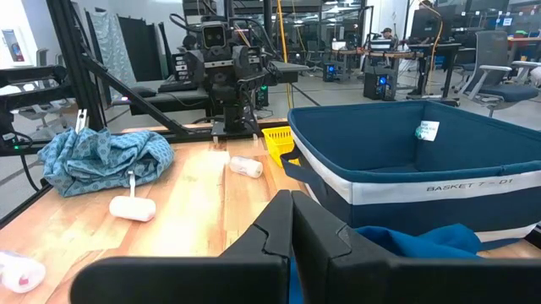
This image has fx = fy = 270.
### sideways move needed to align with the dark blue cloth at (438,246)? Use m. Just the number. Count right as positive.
0.092

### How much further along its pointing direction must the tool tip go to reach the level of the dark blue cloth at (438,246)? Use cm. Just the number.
3.8

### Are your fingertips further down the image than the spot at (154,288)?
no

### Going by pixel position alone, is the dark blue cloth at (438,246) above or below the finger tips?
below

